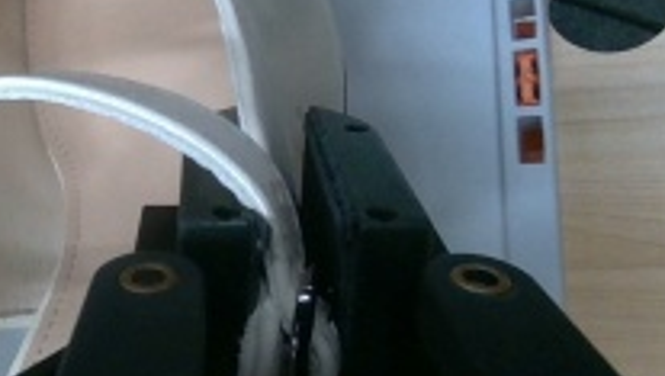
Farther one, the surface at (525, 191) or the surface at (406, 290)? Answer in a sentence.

Measured from the camera, the farther of the surface at (525, 191) and the surface at (406, 290) is the surface at (525, 191).

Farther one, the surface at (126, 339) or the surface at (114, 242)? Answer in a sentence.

Measured from the camera, the farther of the surface at (126, 339) and the surface at (114, 242) is the surface at (114, 242).

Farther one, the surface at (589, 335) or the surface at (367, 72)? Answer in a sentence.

Measured from the camera, the farther of the surface at (589, 335) and the surface at (367, 72) is the surface at (589, 335).

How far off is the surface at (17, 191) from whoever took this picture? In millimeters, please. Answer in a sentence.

The distance from the camera to the surface at (17, 191) is 149mm.

